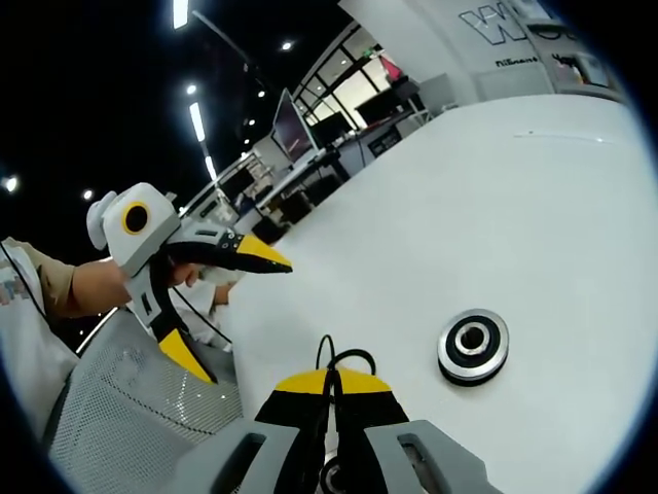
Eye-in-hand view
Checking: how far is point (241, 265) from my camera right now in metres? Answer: About 0.17 meters
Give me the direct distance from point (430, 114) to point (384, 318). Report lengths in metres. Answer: About 2.47 meters
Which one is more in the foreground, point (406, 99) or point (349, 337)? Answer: Point (349, 337)
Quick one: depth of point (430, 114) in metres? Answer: About 1.76 meters
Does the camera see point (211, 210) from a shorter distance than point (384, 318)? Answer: No
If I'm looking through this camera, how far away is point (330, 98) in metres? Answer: About 3.17 meters
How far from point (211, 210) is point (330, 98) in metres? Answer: About 3.31 meters
